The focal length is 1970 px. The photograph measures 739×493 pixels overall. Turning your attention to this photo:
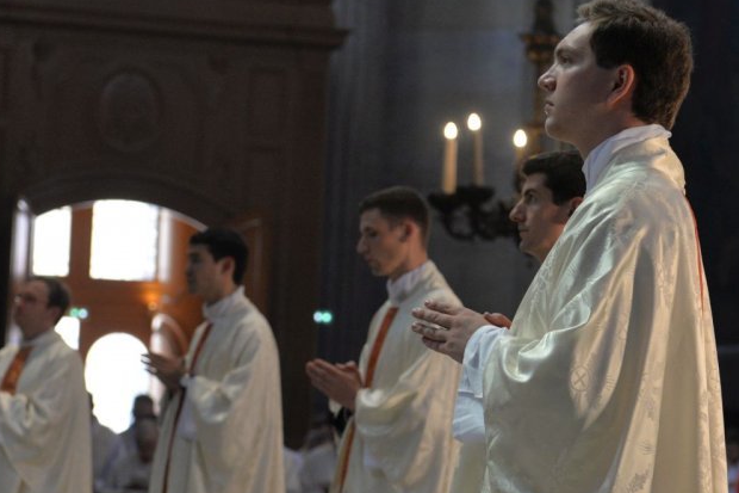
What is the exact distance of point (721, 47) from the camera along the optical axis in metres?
23.1

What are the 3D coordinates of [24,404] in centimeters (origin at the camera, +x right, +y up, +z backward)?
(-155, -71, -884)

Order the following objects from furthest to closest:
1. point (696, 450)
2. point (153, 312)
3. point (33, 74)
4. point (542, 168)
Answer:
point (153, 312) → point (33, 74) → point (542, 168) → point (696, 450)

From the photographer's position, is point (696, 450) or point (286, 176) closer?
point (696, 450)

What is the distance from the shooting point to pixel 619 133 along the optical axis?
387cm

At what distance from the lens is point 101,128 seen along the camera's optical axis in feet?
56.5

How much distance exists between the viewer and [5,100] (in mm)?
16974

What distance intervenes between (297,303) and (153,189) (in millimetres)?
1618

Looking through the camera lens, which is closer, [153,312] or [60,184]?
[60,184]

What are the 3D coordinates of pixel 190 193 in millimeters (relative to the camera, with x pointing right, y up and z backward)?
(-1561, 455, -17200)

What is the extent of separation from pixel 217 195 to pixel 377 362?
1079 centimetres

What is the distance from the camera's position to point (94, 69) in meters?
17.2

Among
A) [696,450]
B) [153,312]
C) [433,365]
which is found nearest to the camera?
[696,450]

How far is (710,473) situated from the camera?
3.69 m

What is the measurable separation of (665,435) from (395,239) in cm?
294

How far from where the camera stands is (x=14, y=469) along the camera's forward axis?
8.78m

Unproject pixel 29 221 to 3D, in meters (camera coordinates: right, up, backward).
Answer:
(-2.85, 0.21, -16.55)

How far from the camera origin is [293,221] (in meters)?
17.2

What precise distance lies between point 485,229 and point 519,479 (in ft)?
28.9

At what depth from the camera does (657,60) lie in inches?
152

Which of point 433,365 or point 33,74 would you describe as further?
point 33,74

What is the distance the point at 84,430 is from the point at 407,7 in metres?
11.3

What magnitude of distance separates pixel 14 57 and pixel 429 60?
440 cm
